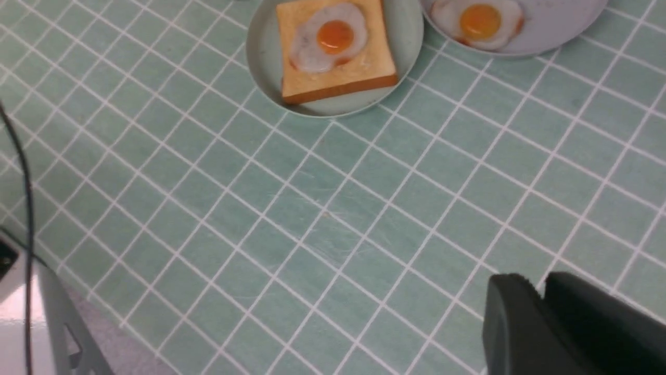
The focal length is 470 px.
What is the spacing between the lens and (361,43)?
1.558 ft

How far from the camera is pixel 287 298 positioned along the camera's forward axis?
1.424 ft

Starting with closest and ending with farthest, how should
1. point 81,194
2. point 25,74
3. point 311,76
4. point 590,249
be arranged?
point 590,249
point 311,76
point 81,194
point 25,74

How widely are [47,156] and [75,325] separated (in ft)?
0.640

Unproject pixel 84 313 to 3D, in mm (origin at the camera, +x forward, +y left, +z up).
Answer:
(512, 279, -127)

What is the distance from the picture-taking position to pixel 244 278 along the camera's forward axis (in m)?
0.448

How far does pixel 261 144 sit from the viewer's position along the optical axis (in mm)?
491

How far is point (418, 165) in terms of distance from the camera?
450mm

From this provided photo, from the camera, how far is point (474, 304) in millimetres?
400

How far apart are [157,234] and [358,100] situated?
24.6cm

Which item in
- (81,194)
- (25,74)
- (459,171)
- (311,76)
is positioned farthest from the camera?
(25,74)

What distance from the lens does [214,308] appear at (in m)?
0.445

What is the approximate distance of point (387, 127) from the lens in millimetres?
469

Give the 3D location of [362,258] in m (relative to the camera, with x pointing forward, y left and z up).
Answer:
(0.432, -0.018, -0.057)

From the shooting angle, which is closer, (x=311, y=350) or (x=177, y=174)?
(x=311, y=350)

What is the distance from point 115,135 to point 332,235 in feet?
0.918

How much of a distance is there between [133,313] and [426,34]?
40.5 cm

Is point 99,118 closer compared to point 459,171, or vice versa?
point 459,171

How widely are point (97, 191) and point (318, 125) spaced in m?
0.251

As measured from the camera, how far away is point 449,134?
45.4cm

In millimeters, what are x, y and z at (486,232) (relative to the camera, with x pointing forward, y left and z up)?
(418, -127, -32)

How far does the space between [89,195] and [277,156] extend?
0.695ft

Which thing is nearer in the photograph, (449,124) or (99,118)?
(449,124)
